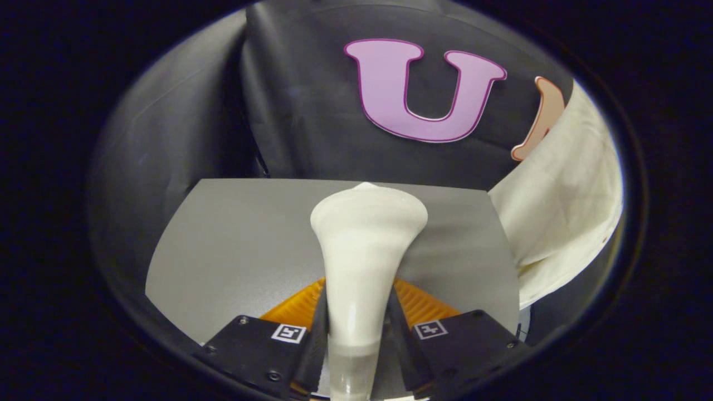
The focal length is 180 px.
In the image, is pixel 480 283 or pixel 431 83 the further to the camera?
pixel 431 83

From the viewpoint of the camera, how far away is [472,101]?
31.5 cm

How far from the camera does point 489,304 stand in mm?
151

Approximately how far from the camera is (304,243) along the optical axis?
0.725 ft

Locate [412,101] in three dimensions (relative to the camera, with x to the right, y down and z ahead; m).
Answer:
(0.128, -0.303, 0.366)

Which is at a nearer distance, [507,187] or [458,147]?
[507,187]

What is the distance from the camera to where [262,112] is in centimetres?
35.5

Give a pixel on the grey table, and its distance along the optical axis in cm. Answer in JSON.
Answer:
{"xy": [234, 245], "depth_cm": 21.4}

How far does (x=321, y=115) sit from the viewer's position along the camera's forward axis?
1.372 ft

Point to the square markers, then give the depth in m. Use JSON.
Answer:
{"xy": [288, 333], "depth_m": 0.058}

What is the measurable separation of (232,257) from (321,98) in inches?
17.29

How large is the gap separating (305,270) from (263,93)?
45.2cm

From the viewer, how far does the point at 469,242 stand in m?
0.21

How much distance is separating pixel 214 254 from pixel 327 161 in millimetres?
445

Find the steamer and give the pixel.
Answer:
(362, 250)

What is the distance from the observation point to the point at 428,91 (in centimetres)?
33.0

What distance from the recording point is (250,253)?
207 millimetres

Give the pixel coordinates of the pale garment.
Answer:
(562, 211)

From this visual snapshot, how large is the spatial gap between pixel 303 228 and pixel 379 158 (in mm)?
402

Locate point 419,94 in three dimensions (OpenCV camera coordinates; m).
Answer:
(0.142, -0.315, 0.343)

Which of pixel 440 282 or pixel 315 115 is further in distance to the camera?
pixel 315 115
